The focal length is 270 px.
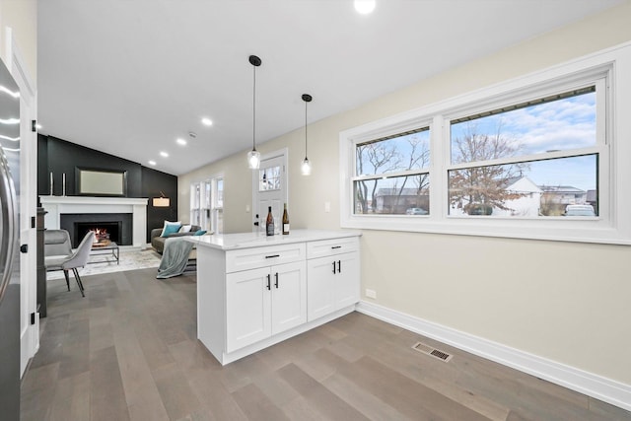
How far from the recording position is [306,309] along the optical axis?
2527mm

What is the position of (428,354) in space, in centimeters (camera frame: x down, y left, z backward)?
(117, -92, -220)

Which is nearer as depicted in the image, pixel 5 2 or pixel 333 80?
pixel 5 2

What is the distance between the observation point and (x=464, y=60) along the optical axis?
224 centimetres

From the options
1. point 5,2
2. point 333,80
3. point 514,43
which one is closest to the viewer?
point 5,2

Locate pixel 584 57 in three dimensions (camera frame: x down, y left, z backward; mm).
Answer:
(-982, -1727, -1732)

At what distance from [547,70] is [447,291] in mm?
1820

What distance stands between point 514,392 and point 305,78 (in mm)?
3091

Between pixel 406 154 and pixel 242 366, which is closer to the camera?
pixel 242 366

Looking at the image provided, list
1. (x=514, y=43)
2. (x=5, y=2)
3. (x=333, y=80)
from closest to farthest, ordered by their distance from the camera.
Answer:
(x=5, y=2) < (x=514, y=43) < (x=333, y=80)

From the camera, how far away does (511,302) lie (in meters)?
2.04

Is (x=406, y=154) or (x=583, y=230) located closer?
(x=583, y=230)

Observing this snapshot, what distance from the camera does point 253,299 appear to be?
2.16 metres

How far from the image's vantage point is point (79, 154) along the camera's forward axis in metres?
7.31

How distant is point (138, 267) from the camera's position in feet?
18.1

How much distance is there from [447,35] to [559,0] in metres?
0.63

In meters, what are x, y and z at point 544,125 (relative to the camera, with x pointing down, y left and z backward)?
(-0.62, -1.68, -1.98)

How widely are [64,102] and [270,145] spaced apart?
11.5 feet

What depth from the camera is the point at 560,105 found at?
1917 millimetres

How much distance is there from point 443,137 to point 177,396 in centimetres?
288

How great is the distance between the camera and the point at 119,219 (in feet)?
26.3

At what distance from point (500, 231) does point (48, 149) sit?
9738mm

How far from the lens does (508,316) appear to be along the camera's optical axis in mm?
2061
